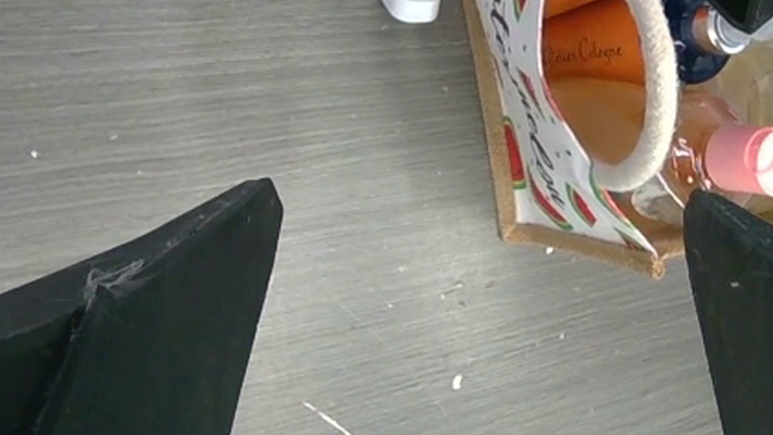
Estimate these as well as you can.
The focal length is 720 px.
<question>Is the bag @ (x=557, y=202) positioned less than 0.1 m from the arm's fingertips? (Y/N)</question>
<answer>N</answer>
